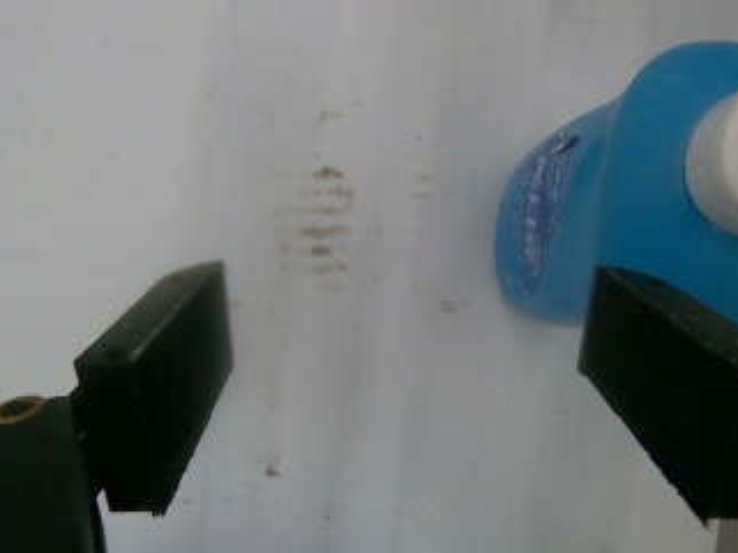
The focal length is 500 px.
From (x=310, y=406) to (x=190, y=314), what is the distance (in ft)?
0.717

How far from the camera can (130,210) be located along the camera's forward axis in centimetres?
29.8

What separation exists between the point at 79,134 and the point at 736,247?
1.075 feet

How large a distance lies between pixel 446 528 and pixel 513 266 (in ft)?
0.531

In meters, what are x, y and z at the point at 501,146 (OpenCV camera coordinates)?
(0.074, -0.073, 0.283)

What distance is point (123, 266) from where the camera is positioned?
0.981 feet

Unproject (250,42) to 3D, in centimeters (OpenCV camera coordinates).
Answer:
(-7.0, -13.7, 29.1)

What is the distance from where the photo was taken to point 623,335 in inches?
3.56

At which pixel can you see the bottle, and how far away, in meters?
[616,208], 0.125 meters

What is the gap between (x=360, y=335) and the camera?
0.291m

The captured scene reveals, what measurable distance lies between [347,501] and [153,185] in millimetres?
220

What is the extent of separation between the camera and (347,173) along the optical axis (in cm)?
28.9

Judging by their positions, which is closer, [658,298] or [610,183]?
[658,298]

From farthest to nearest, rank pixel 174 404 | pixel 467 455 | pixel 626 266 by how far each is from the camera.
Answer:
pixel 467 455 → pixel 626 266 → pixel 174 404

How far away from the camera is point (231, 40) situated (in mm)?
291

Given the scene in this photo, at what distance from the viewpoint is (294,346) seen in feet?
0.962

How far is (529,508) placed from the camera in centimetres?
28.7

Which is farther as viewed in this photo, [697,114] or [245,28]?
[245,28]
